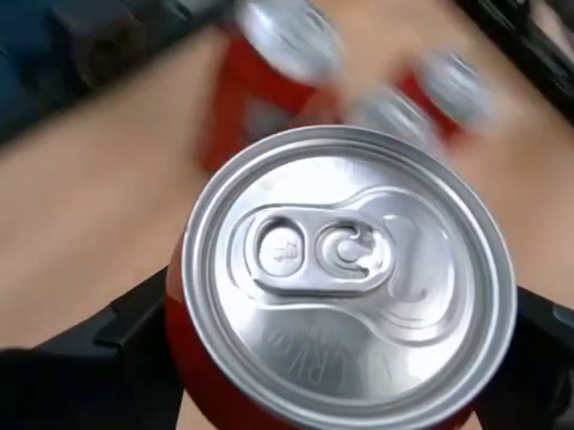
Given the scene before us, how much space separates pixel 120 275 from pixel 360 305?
208 mm

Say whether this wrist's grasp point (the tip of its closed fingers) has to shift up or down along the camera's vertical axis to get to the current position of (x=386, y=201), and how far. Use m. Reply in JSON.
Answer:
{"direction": "up", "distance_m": 0.021}

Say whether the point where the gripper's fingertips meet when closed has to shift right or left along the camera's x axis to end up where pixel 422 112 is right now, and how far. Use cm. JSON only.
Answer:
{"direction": "right", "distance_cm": 6.1}

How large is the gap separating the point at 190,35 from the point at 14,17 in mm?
119

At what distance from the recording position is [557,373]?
6.5 cm

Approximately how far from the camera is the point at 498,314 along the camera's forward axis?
63 mm

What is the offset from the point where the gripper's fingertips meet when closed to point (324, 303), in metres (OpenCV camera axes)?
(-0.004, -0.005, -0.048)

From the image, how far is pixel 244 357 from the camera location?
2.26 inches

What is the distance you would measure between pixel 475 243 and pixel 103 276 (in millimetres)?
220

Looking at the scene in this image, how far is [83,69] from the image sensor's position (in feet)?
0.78

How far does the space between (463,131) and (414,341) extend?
18.7 centimetres

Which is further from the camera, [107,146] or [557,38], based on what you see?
[557,38]

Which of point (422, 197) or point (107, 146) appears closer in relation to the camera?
point (422, 197)

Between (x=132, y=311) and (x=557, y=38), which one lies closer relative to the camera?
(x=132, y=311)

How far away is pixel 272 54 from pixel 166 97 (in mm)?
138

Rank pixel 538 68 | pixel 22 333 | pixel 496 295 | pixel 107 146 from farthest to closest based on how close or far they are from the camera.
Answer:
1. pixel 538 68
2. pixel 107 146
3. pixel 22 333
4. pixel 496 295

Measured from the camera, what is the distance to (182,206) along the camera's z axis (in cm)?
26.5

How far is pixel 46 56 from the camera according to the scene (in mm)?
257

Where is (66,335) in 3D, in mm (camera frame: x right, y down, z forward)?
(-38, 21, 66)

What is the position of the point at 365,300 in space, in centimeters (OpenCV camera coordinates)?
(1.3, 1.4, 6.3)

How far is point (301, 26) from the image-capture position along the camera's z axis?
191 mm

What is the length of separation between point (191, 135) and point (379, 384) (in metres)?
0.26

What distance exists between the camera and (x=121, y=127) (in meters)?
0.27

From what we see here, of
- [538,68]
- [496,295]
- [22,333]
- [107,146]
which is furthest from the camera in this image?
[538,68]

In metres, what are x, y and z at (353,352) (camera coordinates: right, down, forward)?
(0.010, 0.021, 0.059)

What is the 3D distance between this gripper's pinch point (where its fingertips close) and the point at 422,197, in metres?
0.05

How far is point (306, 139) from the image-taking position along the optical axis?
0.08 meters
